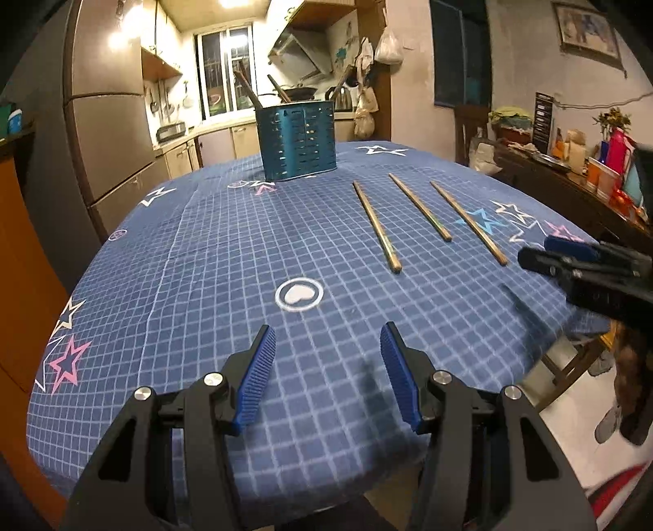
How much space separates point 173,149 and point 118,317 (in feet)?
5.611

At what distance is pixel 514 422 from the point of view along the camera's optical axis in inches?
1.88

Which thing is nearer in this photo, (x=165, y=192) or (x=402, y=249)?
(x=402, y=249)

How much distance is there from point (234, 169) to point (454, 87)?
1.761 metres

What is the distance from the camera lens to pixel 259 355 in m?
0.096

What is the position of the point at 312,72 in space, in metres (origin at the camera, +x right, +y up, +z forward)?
(-0.159, 1.877, 1.837)

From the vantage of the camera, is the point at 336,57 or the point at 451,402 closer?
the point at 451,402

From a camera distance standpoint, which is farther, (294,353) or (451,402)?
(294,353)

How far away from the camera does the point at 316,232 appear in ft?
0.851

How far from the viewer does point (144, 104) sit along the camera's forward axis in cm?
70.3

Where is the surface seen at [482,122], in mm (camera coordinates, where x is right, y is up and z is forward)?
(1197, 1153, 1427)

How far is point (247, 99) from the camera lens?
2686mm

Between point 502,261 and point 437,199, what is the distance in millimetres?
156

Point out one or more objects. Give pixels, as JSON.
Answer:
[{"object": "dark side table", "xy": [571, 184]}]

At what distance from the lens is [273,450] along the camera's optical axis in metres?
0.097

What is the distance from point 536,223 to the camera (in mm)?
263

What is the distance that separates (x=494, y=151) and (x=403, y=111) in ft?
2.166

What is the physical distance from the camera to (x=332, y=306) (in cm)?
17.4
